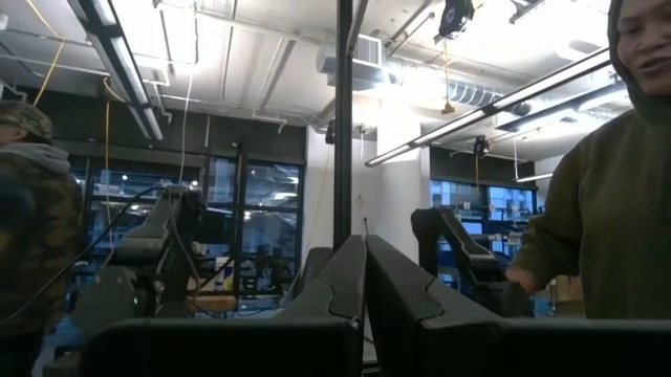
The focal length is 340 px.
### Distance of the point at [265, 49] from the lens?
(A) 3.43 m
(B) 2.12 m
(A)

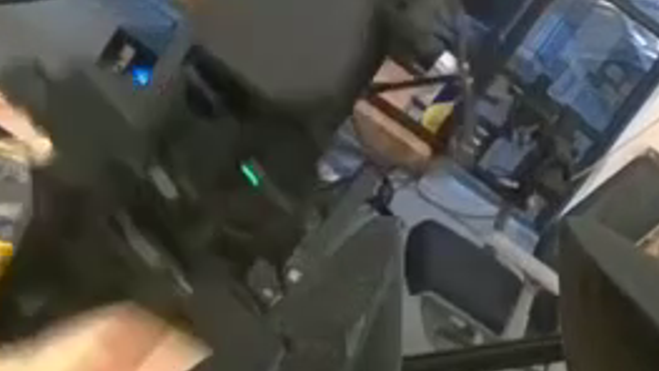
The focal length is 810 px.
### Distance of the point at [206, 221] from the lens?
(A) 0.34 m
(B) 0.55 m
(A)

